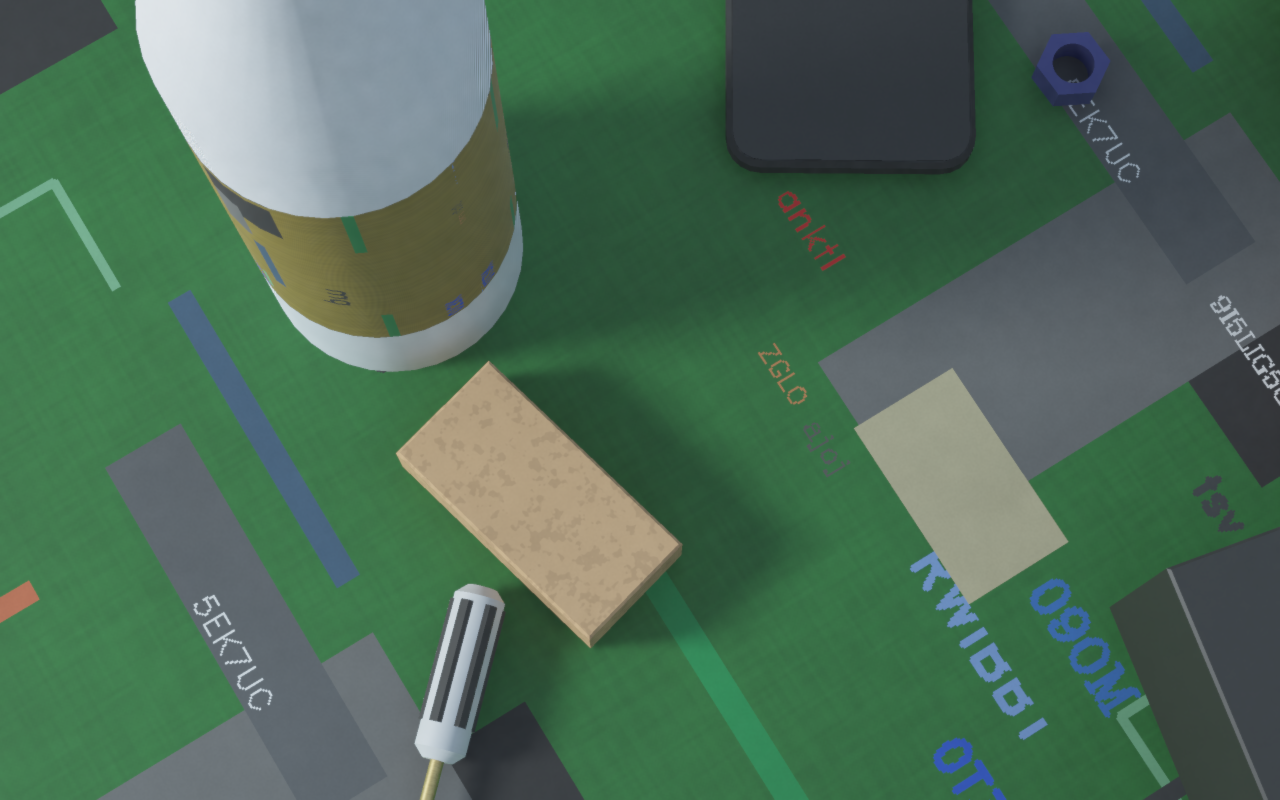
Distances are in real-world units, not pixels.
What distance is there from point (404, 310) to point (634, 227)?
0.323 ft

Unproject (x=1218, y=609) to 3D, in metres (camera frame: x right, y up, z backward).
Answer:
(0.148, -0.053, -0.586)

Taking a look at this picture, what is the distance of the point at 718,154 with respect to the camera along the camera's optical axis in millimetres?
692

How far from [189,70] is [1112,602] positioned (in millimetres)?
318

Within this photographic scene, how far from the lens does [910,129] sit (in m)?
0.685

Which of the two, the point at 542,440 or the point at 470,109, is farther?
the point at 542,440

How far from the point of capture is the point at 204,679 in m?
0.656

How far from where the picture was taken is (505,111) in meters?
0.695

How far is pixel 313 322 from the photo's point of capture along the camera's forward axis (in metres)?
0.640

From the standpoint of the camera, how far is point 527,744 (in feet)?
2.140

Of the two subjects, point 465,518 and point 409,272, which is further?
point 465,518

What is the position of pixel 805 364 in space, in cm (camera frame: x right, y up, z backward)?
(4.9, 1.0, -67.7)

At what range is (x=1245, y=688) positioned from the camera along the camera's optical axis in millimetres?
582

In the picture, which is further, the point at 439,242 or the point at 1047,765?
the point at 1047,765

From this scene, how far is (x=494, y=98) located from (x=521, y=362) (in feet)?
0.461

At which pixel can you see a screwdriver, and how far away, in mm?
(458,679), 641 mm

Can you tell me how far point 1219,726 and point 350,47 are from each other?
28.7 centimetres

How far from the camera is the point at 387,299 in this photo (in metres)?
0.601
